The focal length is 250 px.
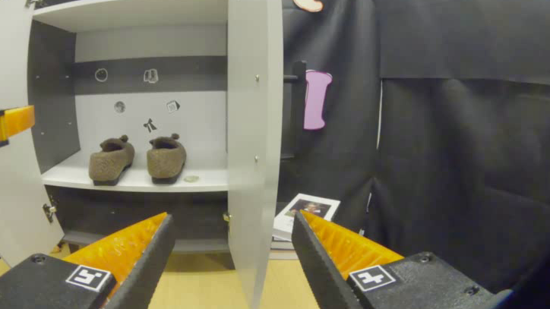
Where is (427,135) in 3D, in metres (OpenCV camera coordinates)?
(0.666, -0.063, 0.892)

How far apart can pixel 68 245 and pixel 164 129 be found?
52.8 centimetres

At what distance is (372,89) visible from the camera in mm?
1090

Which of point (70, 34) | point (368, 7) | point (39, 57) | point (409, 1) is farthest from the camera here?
point (368, 7)

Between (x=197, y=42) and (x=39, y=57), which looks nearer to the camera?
(x=39, y=57)

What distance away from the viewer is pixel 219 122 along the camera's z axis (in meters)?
0.747

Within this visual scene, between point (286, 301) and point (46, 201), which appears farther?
point (286, 301)

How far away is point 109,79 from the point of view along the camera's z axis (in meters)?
0.581

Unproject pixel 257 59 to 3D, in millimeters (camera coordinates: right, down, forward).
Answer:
(-16, -114, 239)

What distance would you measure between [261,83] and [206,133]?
0.552 metres

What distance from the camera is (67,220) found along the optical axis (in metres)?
0.471

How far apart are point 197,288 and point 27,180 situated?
0.511 meters

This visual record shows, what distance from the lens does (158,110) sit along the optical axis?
26.43 inches

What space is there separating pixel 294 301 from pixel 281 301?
0.108ft

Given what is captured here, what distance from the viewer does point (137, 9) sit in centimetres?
38.5

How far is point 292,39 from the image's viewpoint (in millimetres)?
948

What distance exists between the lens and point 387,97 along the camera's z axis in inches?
42.35

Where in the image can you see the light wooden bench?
(207, 307)
